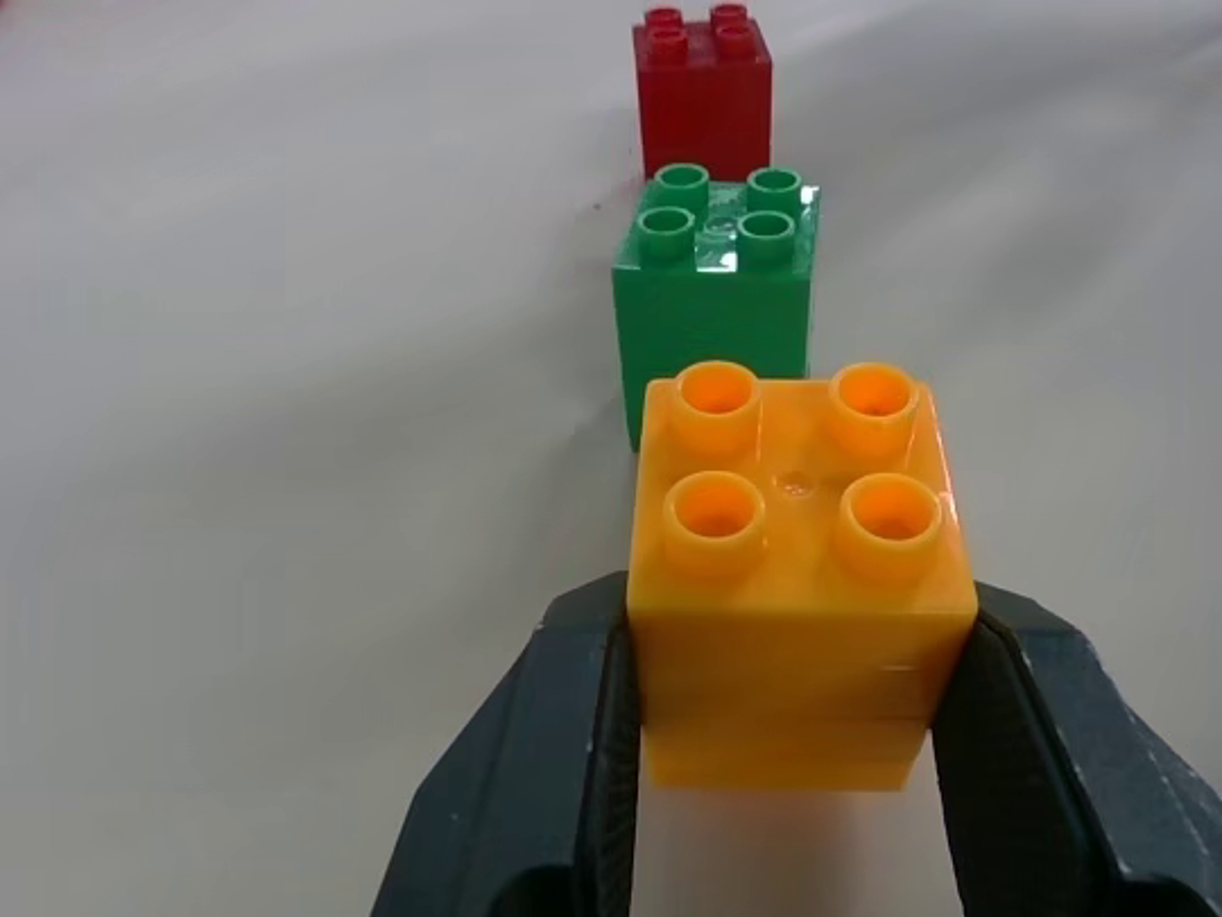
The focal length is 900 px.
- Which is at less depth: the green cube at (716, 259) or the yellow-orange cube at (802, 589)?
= yellow-orange cube
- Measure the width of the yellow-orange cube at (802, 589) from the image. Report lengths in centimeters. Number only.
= 3.2
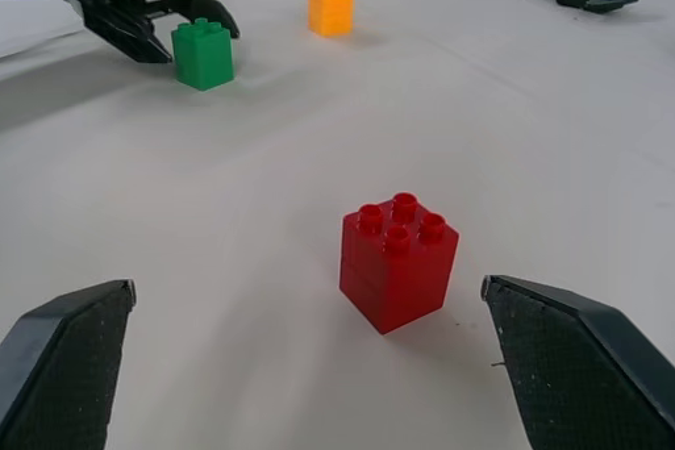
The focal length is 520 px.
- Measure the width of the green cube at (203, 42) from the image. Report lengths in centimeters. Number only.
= 4.0
